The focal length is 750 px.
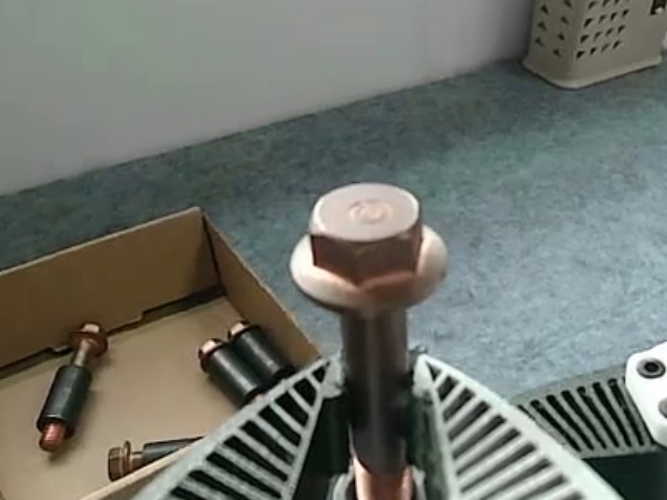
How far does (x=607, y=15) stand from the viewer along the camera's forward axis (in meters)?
0.647

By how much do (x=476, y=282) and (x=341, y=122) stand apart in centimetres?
21.1

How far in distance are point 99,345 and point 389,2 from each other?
0.357 m

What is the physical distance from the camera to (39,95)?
515 mm

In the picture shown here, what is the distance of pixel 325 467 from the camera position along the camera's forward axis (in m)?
0.115

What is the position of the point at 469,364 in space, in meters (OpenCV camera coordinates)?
(0.077, 0.065, 0.423)

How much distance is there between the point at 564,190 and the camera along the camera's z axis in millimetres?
562

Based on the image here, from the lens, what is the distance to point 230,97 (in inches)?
23.03

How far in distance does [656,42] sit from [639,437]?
0.640m

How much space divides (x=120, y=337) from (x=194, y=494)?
351 mm

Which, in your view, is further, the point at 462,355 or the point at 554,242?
the point at 554,242

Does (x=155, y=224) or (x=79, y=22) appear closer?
(x=155, y=224)

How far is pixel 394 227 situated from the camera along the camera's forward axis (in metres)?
0.100

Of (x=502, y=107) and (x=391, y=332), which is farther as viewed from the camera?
(x=502, y=107)

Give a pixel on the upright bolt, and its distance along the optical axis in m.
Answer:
(377,252), 0.100 m

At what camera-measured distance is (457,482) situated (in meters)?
0.096

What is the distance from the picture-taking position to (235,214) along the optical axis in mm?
523

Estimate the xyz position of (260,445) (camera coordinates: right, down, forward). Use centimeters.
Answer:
(-1.0, 2.7, 10.6)
